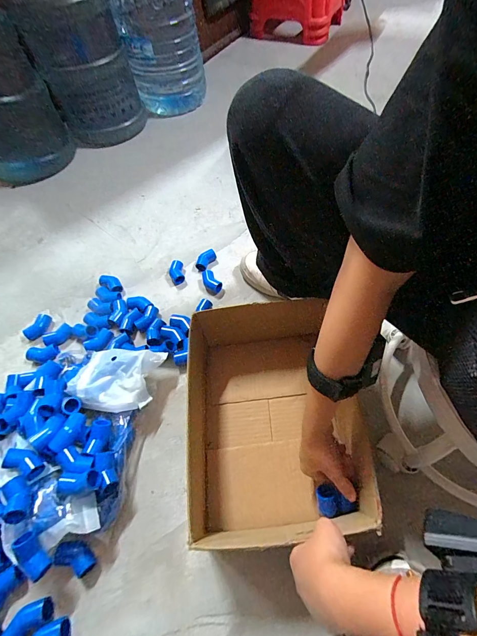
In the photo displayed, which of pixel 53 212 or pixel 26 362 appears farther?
pixel 53 212

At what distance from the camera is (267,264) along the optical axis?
19.36 inches

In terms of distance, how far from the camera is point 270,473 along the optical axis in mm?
499

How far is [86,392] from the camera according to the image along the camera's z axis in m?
0.529

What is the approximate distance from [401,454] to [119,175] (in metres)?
0.947

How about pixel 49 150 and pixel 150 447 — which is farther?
pixel 49 150

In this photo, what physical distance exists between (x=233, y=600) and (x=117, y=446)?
0.847 ft

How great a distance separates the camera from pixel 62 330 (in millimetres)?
645

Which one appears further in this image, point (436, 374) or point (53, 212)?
point (53, 212)

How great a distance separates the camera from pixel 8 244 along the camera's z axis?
788 mm

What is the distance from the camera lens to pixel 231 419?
54.7 centimetres

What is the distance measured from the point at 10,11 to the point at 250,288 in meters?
0.742

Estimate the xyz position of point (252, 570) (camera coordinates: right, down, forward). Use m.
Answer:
(0.023, 0.337, 0.461)

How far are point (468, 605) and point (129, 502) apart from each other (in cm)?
44.6

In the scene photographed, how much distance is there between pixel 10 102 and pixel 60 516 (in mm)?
889

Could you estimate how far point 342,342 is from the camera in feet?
0.985

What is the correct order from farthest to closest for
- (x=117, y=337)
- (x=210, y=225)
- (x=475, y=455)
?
(x=210, y=225)
(x=117, y=337)
(x=475, y=455)

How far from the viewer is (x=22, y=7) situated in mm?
612

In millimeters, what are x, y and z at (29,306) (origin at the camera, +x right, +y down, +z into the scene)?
(-434, -33, 699)

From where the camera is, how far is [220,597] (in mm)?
449

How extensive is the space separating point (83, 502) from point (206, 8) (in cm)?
145.6

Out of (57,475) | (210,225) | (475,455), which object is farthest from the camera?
(210,225)

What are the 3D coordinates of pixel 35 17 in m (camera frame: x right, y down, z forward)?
(-0.424, -0.641, 0.640)
